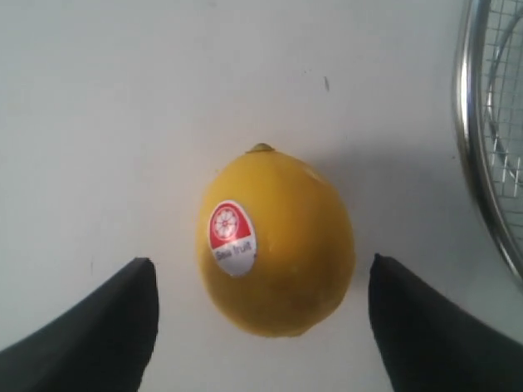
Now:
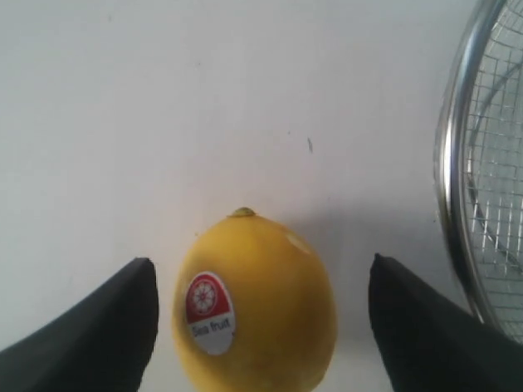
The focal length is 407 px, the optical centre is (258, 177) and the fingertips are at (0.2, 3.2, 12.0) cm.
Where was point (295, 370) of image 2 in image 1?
[314, 292]
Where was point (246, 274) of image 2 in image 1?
[266, 202]
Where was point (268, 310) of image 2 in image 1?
[288, 234]
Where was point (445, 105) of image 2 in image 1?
[460, 35]
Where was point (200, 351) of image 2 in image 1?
[223, 274]
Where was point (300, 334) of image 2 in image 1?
[318, 257]
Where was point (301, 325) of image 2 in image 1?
[320, 249]
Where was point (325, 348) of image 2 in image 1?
[343, 272]
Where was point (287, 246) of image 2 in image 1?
[305, 178]
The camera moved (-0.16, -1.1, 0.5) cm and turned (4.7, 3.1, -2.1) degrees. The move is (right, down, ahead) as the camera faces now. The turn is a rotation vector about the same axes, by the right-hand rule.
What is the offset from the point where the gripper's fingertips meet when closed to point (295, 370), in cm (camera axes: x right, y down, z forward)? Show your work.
In image 1: (314, 292)
Lens distortion: small
With the camera's turn undone = (314, 292) rotated by (-4.7, -3.1, 2.1) degrees = (288, 330)
Parallax in y = 330 - 370 = -40 px
Pixels from centre = 330 - 177 = 153 px
Depth = (focal length · move down - pixels from centre · move ahead) / parallax = (407 · (-1.1) - 153 · 0.5) / (-40) = (-447.7 - 76.5) / (-40) = -524.2 / (-40) = 13.1 cm
Right of the camera = (x - centre x) · depth / focal length = (295 - 258) · 13.1 / 407 = 1.2 cm
Down from the camera = (y - centre y) · depth / focal length = (370 - 177) · 13.1 / 407 = 6.2 cm
From the fingertips = (right, down, depth) - fingertips = (1.2, 6.2, 13.1) - (0.2, 3.2, 12.0) = (1.0, 3.0, 1.1) cm
Between the fingers? no
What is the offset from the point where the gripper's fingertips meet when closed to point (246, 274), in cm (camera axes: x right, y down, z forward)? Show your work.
In image 1: (266, 202)
Lens distortion: small
With the camera's turn undone = (266, 202) rotated by (-4.7, -3.1, 2.1) degrees = (242, 236)
Parallax in y = 236 - 274 = -38 px
Pixels from centre = 236 - 177 = 59 px
Depth = (focal length · move down - pixels from centre · move ahead) / parallax = (407 · (-1.1) - 59 · 0.5) / (-38) = (-447.7 - 29.5) / (-38) = -477.2 / (-38) = 12.6 cm
Right of the camera = (x - centre x) · depth / focal length = (246 - 258) · 12.6 / 407 = -0.4 cm
Down from the camera = (y - centre y) · depth / focal length = (274 - 177) · 12.6 / 407 = 3.0 cm
From the fingertips = (right, down, depth) - fingertips = (-0.4, 3.0, 12.6) - (0.2, 3.2, 12.0) = (-0.6, -0.2, 0.6) cm
Between the fingers? maybe
